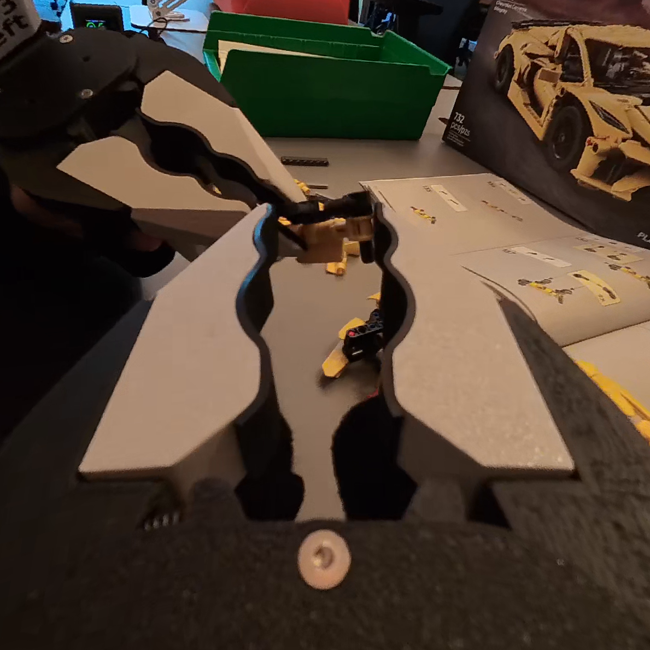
(1) How far from point (x=30, y=285) is point (x=261, y=266) in m? Just the number.
Solution: 0.232
(2) What's the distance from my viewpoint to point (x=53, y=121) in m? Just the number.
Solution: 0.169
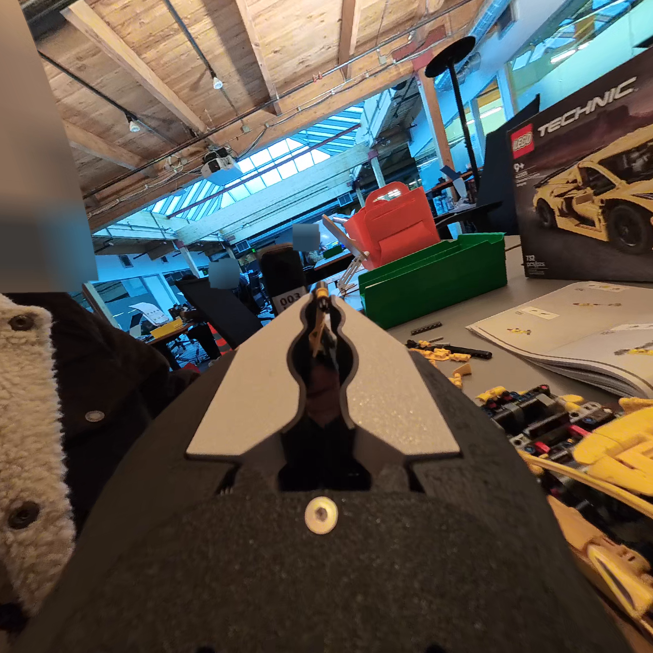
(3) How far from point (x=599, y=341) is point (x=630, y=13) in m? Just the number.
Solution: 5.237
(4) What's the distance from my viewpoint to point (x=574, y=65) in m? Just the number.
Solution: 3.582
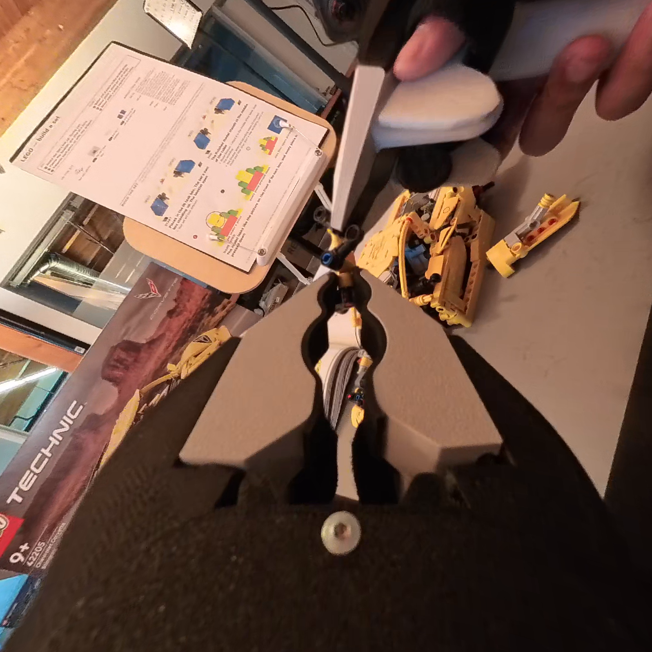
(5) How far from point (x=203, y=181) is point (x=552, y=360) in m? Just the number.
Solution: 0.543
(6) What's the distance from my viewpoint to point (x=1, y=341) in m? Just the number.
Solution: 2.150
